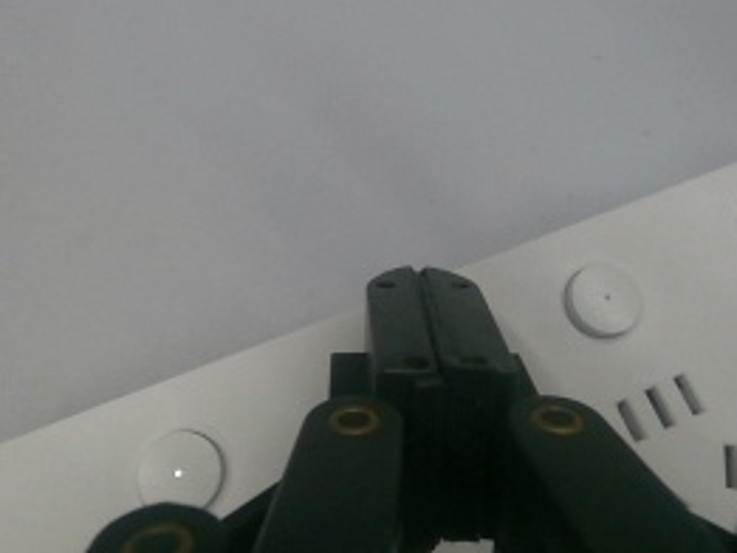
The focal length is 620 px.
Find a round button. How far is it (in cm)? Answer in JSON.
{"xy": [605, 303], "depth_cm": 11.9}
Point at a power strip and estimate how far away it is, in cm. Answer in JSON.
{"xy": [721, 311], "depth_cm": 12.1}
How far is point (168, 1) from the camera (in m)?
0.175
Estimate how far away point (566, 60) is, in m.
0.177
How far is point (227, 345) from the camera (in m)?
0.144
